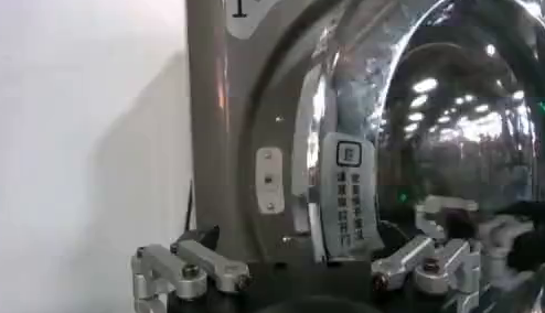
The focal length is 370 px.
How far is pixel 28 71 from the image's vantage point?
3.087 ft

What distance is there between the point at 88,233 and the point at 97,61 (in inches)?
18.05

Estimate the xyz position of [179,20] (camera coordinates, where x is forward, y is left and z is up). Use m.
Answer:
(1.065, 0.273, 0.400)

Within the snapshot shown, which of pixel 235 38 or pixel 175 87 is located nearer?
pixel 235 38

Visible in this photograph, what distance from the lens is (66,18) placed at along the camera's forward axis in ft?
3.194

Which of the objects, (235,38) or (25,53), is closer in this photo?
(235,38)

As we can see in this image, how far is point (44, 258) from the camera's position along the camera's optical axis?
3.044 feet

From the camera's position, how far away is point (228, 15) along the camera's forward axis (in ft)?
1.435

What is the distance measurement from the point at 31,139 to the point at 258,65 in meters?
0.771

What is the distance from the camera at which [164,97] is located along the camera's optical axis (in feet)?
3.437

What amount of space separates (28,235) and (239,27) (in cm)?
81.8

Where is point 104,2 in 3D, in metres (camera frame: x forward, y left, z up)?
(1.003, 0.463, 0.425)

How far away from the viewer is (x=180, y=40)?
1.065 m

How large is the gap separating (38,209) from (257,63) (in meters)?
0.785

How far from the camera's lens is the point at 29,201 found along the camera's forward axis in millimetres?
925

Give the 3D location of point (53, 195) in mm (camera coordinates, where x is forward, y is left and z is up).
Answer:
(942, 555, -99)

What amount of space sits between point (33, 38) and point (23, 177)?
360mm

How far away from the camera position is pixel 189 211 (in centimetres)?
105.5

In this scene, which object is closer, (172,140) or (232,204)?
(232,204)

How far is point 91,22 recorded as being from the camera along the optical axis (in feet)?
3.251

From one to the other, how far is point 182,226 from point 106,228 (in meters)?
0.196
